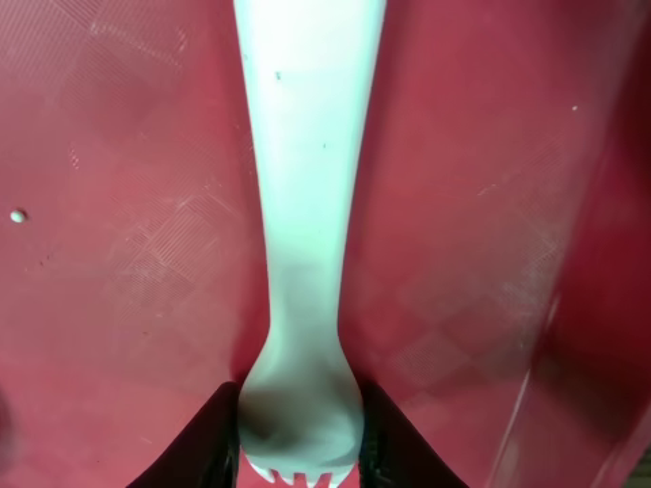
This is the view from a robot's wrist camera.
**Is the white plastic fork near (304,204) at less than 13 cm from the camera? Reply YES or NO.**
YES

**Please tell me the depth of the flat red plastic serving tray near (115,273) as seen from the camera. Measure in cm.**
Depth: 8.0 cm.

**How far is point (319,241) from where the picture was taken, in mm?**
72 mm.

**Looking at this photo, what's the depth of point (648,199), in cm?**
Point (648,199) sits about 6.4 cm away.

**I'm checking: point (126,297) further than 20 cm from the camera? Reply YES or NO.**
NO

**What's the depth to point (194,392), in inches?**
Around 3.8 in.

